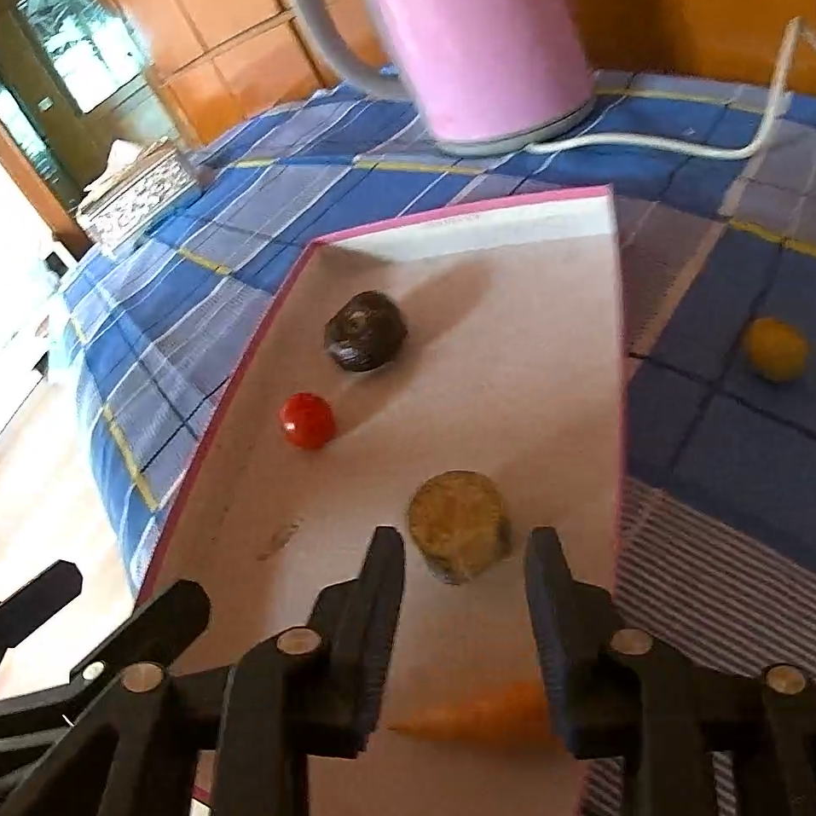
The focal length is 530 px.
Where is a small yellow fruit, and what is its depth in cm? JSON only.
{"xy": [775, 347], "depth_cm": 17.8}
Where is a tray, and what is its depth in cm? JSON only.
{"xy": [506, 378], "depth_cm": 22.9}
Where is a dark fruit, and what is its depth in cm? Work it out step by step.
Location: (368, 332)
Edge pixels: (337, 363), (395, 304)
Size in pixels = sqrt((395 - 337)**2 + (363 - 304)**2) = 83 px
True size ~ 4.0 cm
Depth = focal length * true size / size in pixels = 530 * 4.0 / 83 = 25.5 cm
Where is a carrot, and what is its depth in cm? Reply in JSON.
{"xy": [506, 716], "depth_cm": 12.9}
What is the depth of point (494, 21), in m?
0.292
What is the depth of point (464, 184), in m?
0.356
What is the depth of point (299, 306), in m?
0.301
